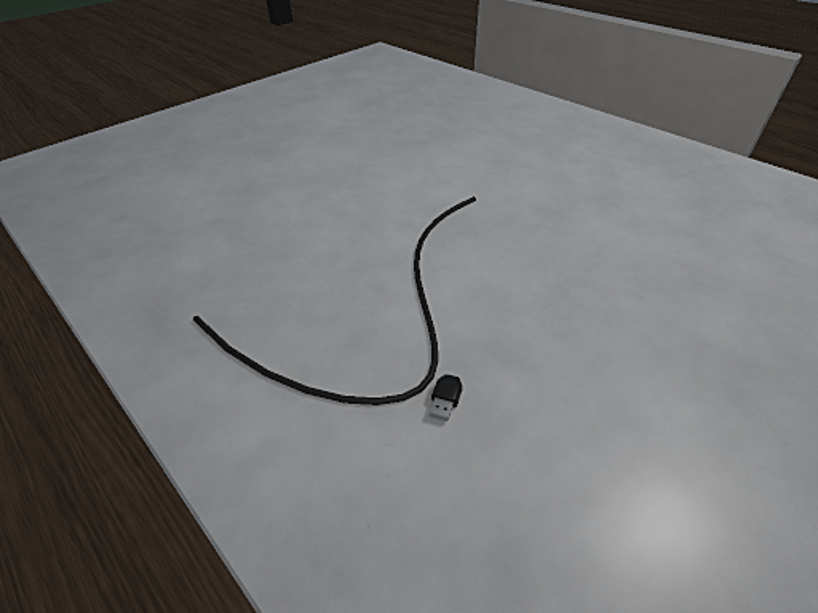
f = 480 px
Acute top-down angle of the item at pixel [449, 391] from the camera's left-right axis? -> about 71 deg
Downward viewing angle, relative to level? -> about 45 deg
